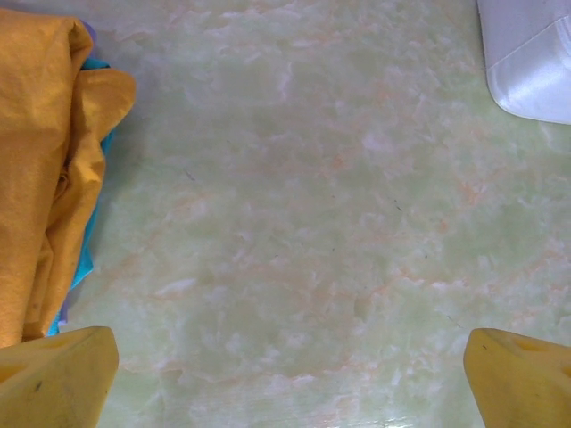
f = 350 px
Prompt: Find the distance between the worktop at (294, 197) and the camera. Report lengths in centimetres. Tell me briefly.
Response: 31 cm from the camera.

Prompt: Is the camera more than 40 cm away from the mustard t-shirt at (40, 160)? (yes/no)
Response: No

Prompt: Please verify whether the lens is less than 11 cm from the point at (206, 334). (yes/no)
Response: No

